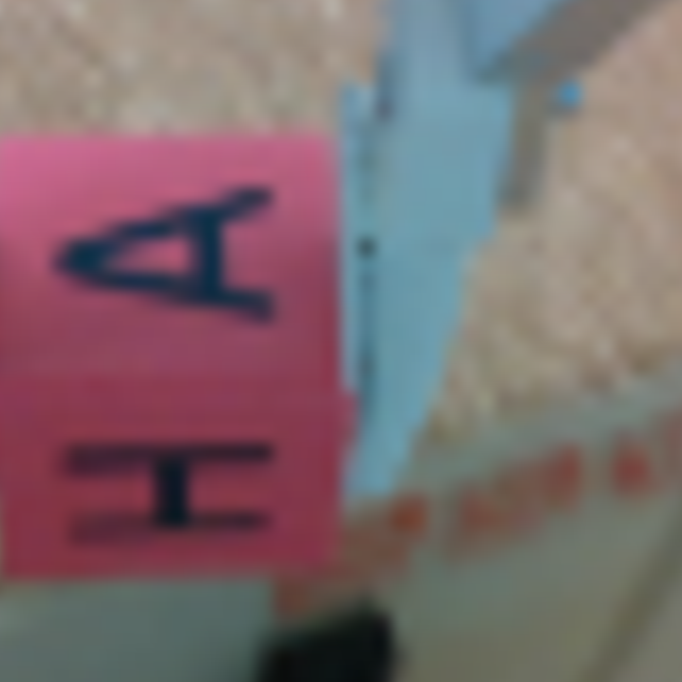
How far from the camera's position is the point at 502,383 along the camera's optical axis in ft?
0.838

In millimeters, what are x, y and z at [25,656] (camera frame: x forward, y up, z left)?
(244, -44, 43)

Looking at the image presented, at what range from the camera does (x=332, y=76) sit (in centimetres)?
28.1

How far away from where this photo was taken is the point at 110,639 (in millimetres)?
252

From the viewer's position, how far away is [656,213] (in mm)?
278

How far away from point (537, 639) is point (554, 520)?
51 mm

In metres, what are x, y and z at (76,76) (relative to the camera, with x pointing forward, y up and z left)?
(0.274, 0.041, 0.040)

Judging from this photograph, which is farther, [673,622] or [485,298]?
[673,622]

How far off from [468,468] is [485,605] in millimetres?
55

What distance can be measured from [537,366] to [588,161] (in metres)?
0.041

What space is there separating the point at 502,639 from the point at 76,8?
13.3 cm

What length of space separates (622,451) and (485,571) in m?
0.032

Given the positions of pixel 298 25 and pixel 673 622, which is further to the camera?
pixel 673 622

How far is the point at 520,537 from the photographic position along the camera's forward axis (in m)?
0.285

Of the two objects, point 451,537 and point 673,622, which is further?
point 673,622

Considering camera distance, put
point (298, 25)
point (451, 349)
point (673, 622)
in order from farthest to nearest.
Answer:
point (673, 622), point (298, 25), point (451, 349)

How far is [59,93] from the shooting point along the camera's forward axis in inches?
10.69

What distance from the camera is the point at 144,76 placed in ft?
0.905

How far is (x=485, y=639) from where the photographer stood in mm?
317

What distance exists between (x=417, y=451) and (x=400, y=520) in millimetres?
17

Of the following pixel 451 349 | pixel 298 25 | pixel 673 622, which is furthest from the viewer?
pixel 673 622

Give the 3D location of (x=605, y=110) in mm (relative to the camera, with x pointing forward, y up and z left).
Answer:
(289, 36, -42)

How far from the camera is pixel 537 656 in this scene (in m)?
0.337
